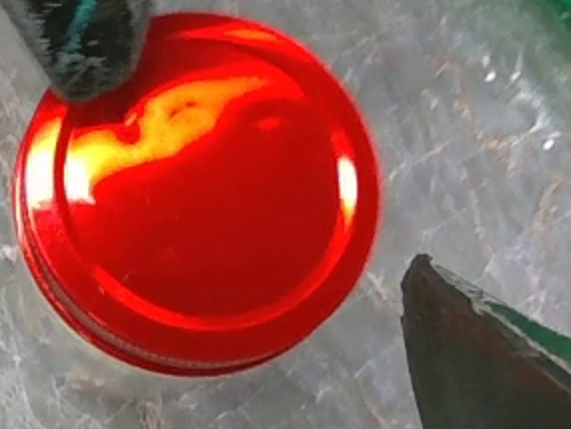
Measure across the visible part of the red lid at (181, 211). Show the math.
Real span ≈ 6.3 cm
Opposite edges: (50, 300), (349, 99)
Apparent span = √((349 − 50)² + (300 − 99)²) = 360 px
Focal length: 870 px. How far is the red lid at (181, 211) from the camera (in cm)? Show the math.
Distance from the camera = focal length × real span / apparent span = 870 × 6.3 / 360 = 15.2 cm
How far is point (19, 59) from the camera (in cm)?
28.0
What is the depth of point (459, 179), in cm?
29.5
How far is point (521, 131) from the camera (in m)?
0.304
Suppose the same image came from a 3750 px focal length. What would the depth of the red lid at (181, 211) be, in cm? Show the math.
Distance from the camera = focal length × real span / apparent span = 3750 × 6.3 / 360 = 65.6 cm
